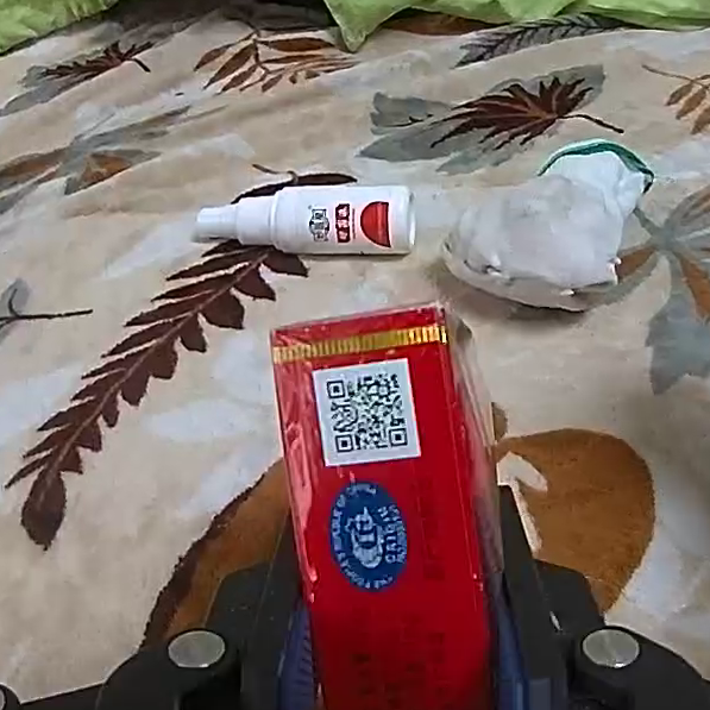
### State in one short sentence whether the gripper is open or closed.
The gripper is partly open, with its jaws closed around a box.

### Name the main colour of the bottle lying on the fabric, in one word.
White

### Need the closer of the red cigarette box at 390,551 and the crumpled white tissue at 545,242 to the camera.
The red cigarette box.

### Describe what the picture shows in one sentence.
A gripper holds a red box with a QR code above a leaf-patterned fabric, where a small white bottle and a crumpled white item lie.

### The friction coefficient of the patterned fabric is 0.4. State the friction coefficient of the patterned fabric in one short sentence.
The friction coefficient of the patterned fabric is 0.4.

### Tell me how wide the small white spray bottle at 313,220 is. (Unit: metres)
Roughly 0.031 metres.

